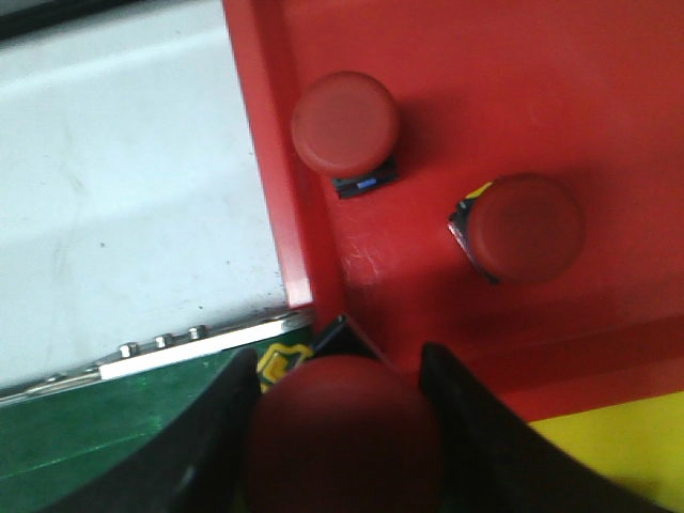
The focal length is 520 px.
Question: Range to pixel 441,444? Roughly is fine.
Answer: 9 cm

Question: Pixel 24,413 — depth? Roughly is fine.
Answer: 20 cm

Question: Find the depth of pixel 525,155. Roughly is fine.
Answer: 25 cm

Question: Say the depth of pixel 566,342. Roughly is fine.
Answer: 24 cm

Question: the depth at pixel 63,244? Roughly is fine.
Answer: 27 cm

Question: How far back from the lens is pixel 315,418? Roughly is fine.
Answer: 9 cm

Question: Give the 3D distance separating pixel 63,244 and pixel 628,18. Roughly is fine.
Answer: 30 cm

